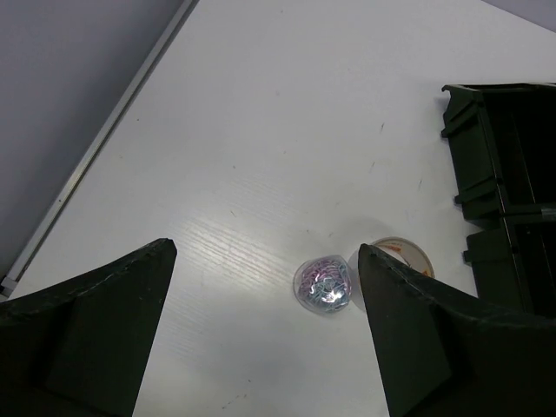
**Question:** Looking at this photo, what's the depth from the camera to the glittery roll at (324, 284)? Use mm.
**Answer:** roughly 352 mm

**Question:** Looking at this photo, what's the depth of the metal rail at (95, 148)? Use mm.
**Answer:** roughly 407 mm

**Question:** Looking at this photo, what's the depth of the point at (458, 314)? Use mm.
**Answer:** roughly 72 mm

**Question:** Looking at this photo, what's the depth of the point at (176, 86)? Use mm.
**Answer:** roughly 431 mm

